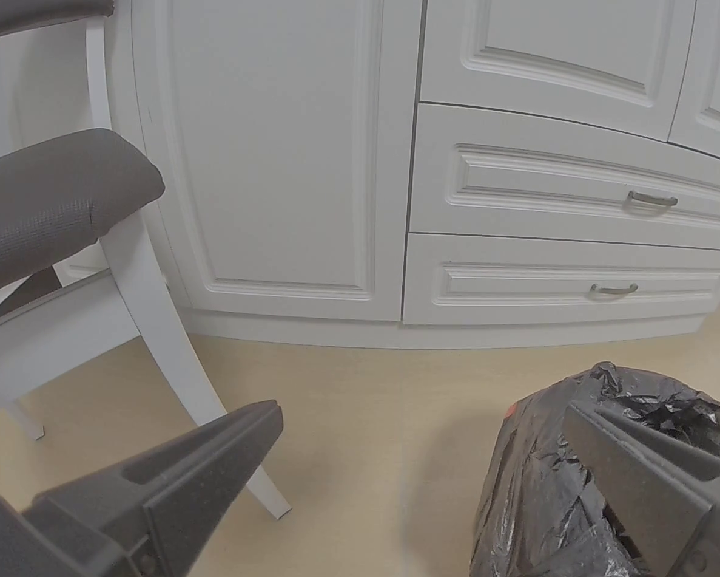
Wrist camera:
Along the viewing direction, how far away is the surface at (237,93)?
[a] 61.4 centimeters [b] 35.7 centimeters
b
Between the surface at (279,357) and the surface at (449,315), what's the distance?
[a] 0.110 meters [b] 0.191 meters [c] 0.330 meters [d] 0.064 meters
c
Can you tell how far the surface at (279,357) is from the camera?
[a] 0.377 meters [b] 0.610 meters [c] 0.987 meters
b
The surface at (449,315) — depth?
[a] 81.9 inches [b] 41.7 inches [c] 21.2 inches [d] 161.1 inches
c
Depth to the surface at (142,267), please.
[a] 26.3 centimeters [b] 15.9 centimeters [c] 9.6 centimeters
b
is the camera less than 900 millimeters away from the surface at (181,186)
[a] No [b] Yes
b
